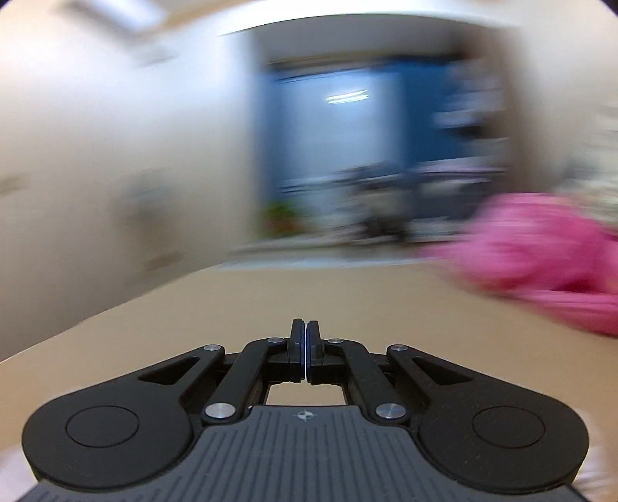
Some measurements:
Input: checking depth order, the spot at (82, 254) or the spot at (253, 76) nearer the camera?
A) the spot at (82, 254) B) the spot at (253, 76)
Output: A
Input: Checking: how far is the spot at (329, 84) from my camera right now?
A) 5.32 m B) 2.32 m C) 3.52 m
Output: B
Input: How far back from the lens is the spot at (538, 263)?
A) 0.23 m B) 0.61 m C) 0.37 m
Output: B
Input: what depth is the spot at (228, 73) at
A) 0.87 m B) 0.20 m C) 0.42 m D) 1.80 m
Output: D
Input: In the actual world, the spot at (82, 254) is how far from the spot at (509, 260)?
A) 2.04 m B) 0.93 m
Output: A
